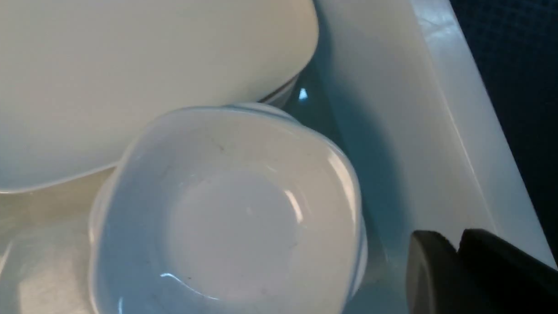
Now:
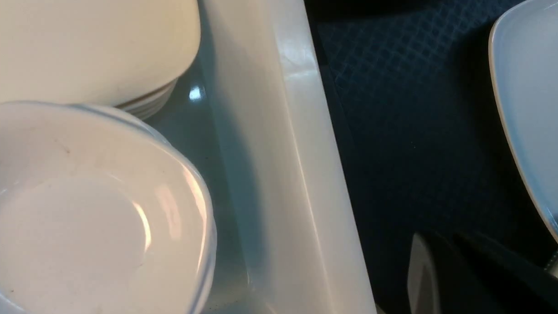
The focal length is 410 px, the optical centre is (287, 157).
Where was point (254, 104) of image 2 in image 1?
[387, 76]
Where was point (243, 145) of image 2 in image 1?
[372, 124]
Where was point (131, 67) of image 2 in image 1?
[258, 67]
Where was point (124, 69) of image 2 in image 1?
[252, 70]
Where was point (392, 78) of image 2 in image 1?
[511, 35]
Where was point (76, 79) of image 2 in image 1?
[214, 86]
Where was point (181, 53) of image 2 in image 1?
[301, 45]
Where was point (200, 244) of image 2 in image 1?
[352, 220]
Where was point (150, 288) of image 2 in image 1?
[309, 266]
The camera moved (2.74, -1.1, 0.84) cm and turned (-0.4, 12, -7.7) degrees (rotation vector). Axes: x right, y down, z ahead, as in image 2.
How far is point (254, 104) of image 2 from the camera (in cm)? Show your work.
In image 1: (387, 76)
Lens distortion: small
Without the rotation = (387, 76) rotated by (0.4, -12, 7.7) degrees = (309, 84)
Shift in x = 309 - 254 = 55 px
Pixels from centre = 309 - 287 = 22 px
Depth = (focal length × move right - pixels from centre × move ahead) / shift = (410 × 2.74 - 22 × 0.84) / 55 = (1123.4 - 18.48) / 55 = 1104.92 / 55 = 20.1 cm
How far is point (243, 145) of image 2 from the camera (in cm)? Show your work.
In image 1: (372, 124)
Lens distortion: small
Without the rotation = (372, 124) rotated by (0.4, -12, 7.7) degrees = (289, 128)
Shift in x = 289 - 243 = 46 px
Pixels from centre = 289 - 287 = 2 px
Depth = (focal length × move right - pixels from centre × move ahead) / shift = (410 × 2.74 - 2 × 0.84) / 46 = (1123.4 - 1.68) / 46 = 1121.72 / 46 = 24.4 cm
